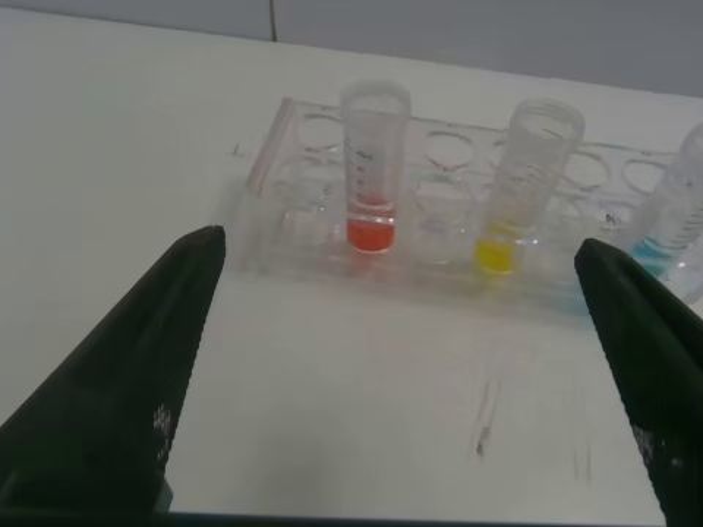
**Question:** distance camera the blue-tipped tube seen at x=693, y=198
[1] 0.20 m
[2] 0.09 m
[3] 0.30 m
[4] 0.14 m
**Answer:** 1

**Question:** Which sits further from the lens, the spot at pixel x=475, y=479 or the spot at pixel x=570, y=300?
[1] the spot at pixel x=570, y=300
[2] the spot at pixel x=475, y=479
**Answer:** 1

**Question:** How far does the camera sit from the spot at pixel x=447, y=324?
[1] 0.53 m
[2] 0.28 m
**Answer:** 2

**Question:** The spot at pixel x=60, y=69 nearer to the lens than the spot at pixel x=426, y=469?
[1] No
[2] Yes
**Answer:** 1

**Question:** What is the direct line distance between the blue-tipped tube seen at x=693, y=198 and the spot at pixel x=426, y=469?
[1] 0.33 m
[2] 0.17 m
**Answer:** 2

